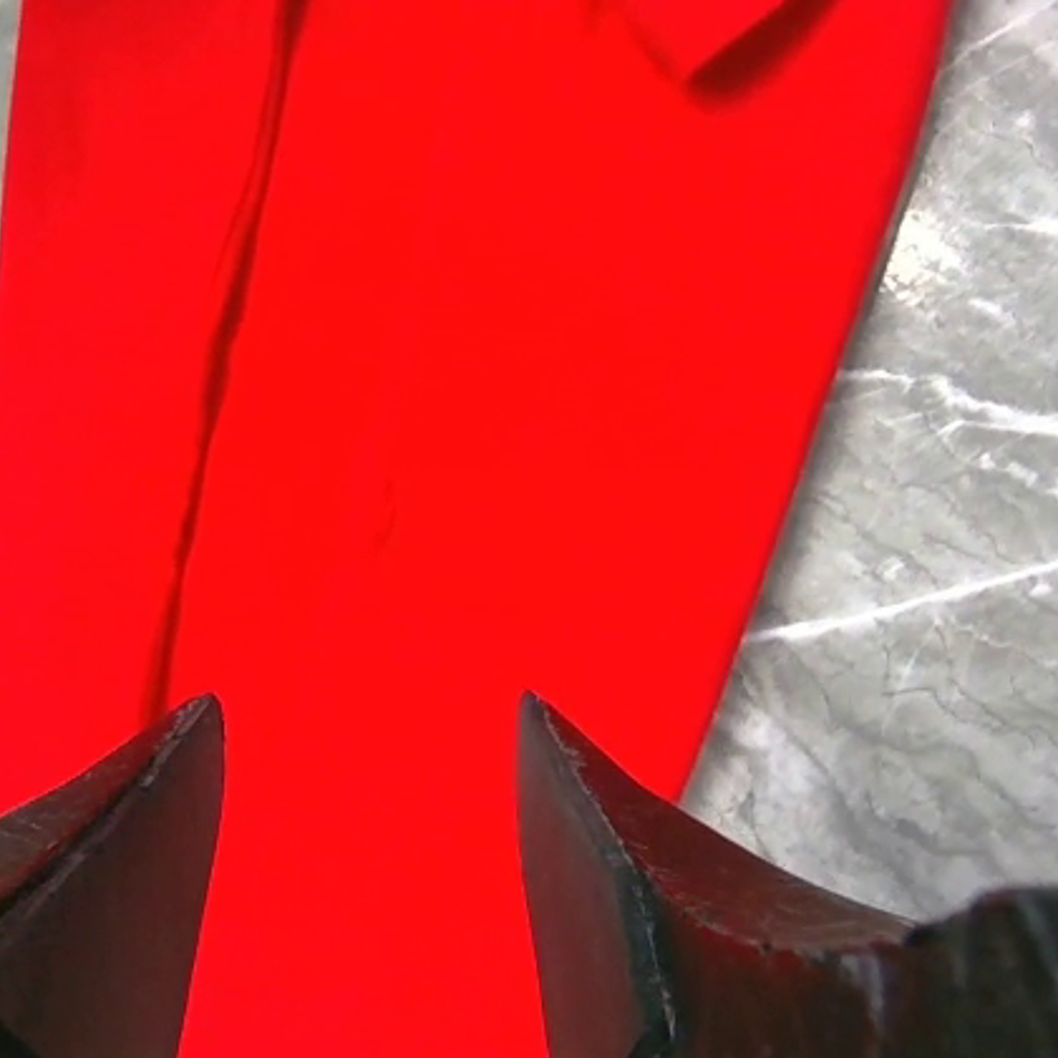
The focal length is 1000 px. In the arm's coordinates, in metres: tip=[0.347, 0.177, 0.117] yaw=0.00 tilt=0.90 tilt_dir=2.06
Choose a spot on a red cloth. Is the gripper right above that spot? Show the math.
Red cloth: at (563, 263)
Where the gripper would land: (593, 637)
Gap right in the picture: about -0.008 m
Gap up in the picture: about 0.086 m
Picture right, in the arm's axes = (cos(yaw), sin(yaw)) = (cos(0.00), sin(0.00)) = (1.000, 0.000)
Picture up, in the arm's axes = (-sin(yaw), cos(yaw)) = (0.000, 1.000)
Move = gap right * picture right + gap up * picture up = -0.008 * (1.000, 0.000) + 0.086 * (0.000, 1.000) = (-0.008, 0.086) m
Target = tip + move = (0.347, 0.177) + (-0.008, 0.086) = (0.339, 0.263) m
Distance to move = sqrt((-0.008)^2 + 0.086^2) = 0.086 m
Lined up (within 0.02 m)? 0.086 >= 0.02, so no
